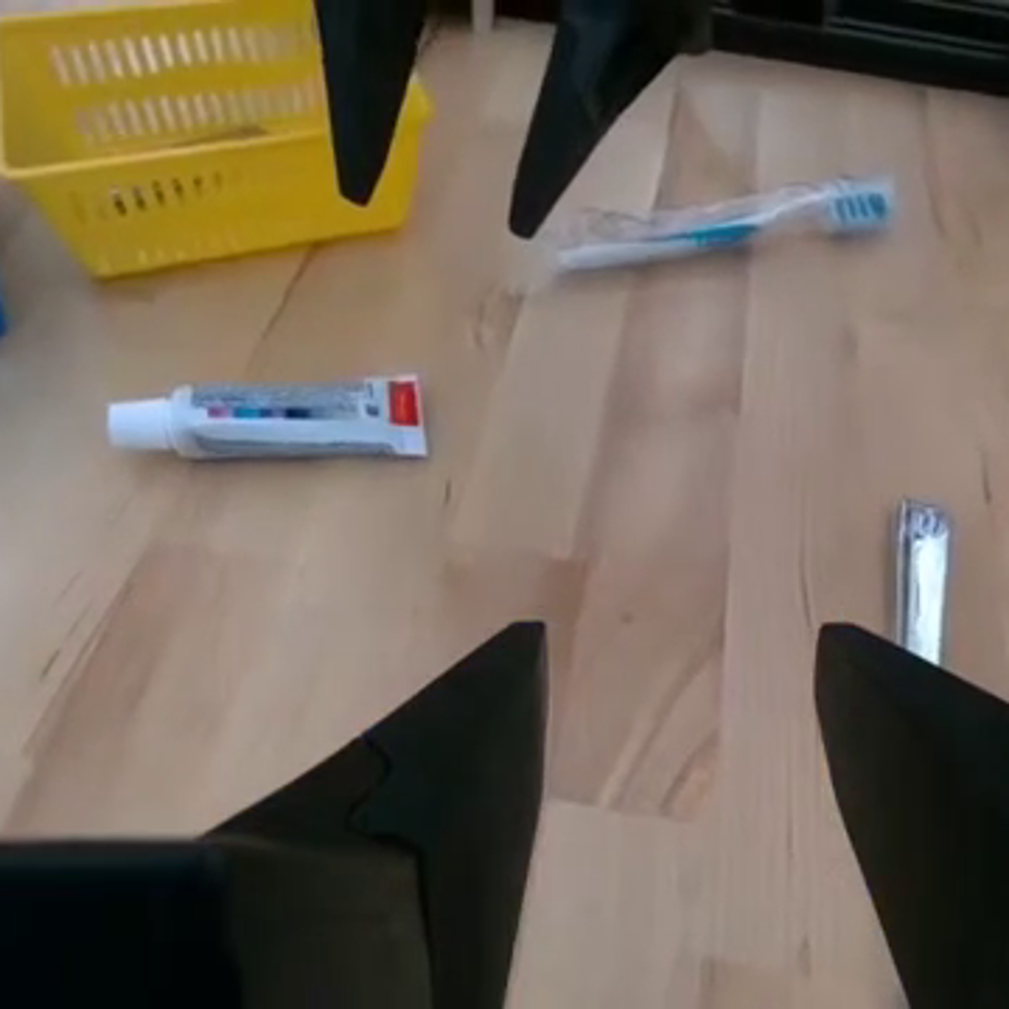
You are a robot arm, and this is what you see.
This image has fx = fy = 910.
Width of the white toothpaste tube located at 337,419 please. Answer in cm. 2.3 centimetres
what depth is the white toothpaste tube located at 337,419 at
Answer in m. 0.308 metres
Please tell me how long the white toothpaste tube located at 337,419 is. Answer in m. 0.100 metres
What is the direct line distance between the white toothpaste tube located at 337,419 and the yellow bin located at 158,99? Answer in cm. 20.4 centimetres
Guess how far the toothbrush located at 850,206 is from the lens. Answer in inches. 16.0 inches
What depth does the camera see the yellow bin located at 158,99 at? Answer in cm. 39.6 centimetres
